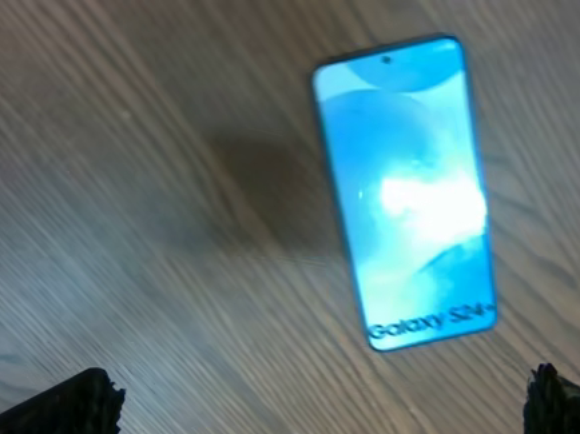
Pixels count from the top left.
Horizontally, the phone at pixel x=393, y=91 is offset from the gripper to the right.
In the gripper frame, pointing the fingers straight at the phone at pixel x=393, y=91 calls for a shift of 1.3 in to the right and 1.8 in up.
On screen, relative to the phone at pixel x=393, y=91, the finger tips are lower.
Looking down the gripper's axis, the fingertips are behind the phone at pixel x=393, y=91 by 5.9 in.
